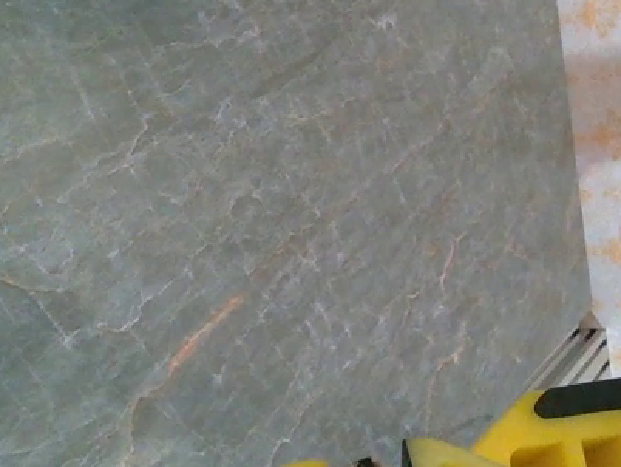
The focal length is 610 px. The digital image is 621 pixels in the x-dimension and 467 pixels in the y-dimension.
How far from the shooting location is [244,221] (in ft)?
1.040

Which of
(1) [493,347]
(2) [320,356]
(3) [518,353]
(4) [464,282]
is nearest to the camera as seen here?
(2) [320,356]

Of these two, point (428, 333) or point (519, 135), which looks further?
point (519, 135)

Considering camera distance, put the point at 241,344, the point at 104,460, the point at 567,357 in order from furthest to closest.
the point at 567,357, the point at 241,344, the point at 104,460

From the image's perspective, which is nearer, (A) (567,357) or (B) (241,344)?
(B) (241,344)

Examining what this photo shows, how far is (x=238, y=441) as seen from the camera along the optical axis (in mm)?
307

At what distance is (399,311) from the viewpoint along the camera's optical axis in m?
0.415

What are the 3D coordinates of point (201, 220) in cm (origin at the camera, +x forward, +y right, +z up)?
(29.7, -5.2, 0.6)

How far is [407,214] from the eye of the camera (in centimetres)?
42.6

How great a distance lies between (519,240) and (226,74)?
0.363 m

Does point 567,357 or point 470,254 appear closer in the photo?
point 470,254

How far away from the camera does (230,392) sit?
0.305m

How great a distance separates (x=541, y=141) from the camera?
2.026 ft

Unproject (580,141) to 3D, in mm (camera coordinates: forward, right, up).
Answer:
(724, 331, 113)

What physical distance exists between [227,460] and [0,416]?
113 millimetres

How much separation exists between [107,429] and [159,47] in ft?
0.554

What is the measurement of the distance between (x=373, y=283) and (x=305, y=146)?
0.336 feet

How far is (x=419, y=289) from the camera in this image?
17.11 inches

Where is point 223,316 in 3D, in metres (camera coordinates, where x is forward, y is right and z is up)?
(0.303, -0.043, -0.041)

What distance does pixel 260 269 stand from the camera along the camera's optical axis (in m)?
0.323

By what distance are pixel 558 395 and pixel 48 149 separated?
209mm

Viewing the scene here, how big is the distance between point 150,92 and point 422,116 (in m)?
0.229

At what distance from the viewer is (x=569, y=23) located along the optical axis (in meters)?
0.704
